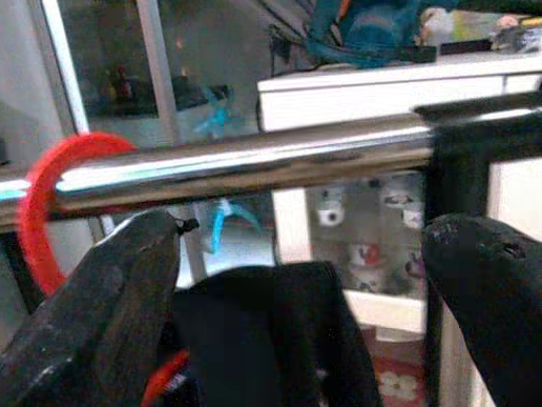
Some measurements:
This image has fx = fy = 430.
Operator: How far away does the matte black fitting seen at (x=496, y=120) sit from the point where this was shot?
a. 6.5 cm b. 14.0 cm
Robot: b
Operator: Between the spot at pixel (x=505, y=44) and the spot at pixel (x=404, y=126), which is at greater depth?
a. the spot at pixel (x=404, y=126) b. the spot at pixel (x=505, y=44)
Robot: b
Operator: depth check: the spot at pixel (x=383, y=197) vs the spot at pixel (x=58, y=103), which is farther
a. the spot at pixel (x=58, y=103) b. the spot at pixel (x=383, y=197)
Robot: a
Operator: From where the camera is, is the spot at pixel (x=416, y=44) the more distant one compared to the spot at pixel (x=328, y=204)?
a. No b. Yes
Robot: a
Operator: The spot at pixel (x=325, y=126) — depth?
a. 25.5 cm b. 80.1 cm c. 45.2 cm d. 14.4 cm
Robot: d
